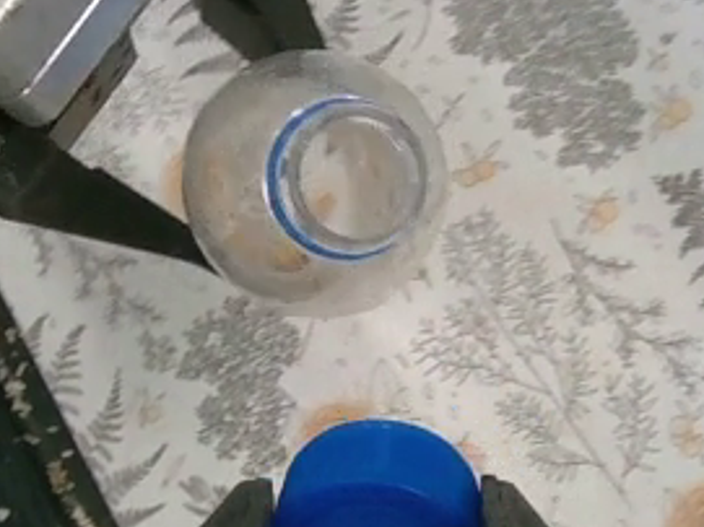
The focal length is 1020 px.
(1) So how far away from us is pixel column 645, row 429 in this picture? Tell me briefly.
Solution: That's 17.7 inches.
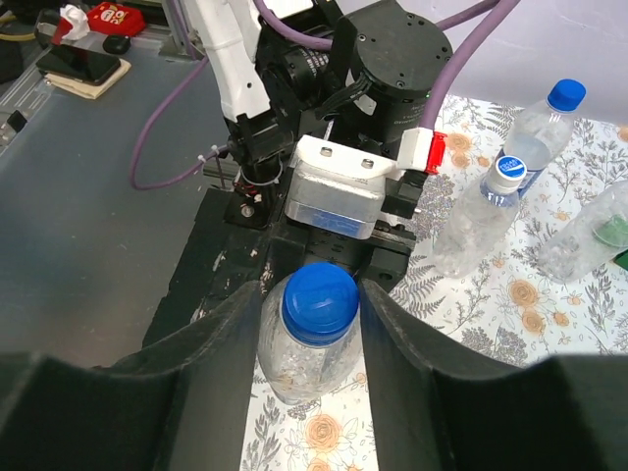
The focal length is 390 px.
(2) So how far away from us is pixel column 72, row 115 in this picture? Tell me briefly.
Solution: That's 27.4 inches.
